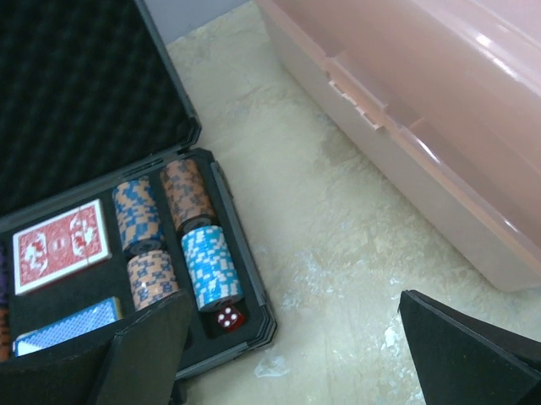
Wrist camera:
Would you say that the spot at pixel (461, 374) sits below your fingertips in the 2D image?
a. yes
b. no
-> a
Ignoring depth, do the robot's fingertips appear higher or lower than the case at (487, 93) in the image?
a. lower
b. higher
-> a
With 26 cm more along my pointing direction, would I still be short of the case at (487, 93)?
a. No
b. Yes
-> a
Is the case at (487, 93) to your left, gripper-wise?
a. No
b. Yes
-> a
